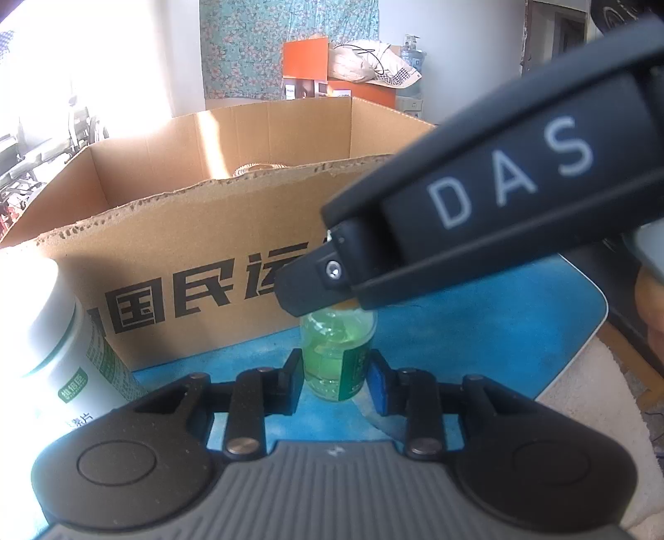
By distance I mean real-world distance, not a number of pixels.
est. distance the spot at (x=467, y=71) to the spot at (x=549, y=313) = 324.0 cm
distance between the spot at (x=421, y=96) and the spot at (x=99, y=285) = 285.2 cm
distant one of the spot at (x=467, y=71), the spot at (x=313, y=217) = the spot at (x=467, y=71)
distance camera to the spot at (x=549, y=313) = 24.2 cm
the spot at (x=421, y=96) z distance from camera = 228.8 cm
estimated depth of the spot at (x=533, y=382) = 19.0 cm
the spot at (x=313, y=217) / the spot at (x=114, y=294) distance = 11.9 cm
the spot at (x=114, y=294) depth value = 13.7 cm
